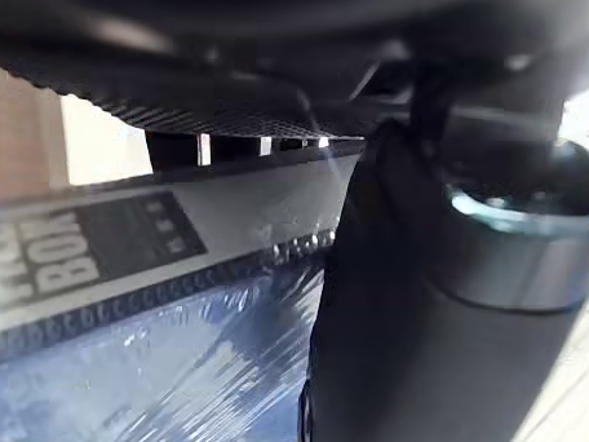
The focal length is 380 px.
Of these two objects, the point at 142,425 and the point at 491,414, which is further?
the point at 142,425

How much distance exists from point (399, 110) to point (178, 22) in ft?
0.112

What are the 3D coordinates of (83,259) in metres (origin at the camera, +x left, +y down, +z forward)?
(0.041, 0.007, 0.072)

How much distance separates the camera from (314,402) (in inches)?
2.84

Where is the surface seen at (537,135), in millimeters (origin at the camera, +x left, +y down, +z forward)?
(-30, -11, 49)

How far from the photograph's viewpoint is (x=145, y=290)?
7.0 cm

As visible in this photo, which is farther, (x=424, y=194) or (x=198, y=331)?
(x=198, y=331)

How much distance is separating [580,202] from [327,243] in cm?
4.3

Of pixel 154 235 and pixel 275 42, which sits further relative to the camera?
pixel 154 235

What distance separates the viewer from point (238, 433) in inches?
4.17

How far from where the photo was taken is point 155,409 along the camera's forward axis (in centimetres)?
8.4

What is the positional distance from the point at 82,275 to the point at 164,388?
31 millimetres

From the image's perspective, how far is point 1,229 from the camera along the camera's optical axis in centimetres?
7.0

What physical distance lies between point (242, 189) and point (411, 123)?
0.135ft

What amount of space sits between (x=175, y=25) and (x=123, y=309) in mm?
48

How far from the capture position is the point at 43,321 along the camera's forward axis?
0.067 m

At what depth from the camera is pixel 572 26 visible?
4.5 centimetres

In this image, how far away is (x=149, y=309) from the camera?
6.8 cm

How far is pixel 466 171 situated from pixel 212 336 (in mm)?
57

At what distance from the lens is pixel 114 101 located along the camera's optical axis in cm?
6.1

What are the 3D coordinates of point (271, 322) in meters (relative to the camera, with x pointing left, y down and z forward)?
(0.005, 0.022, 0.082)
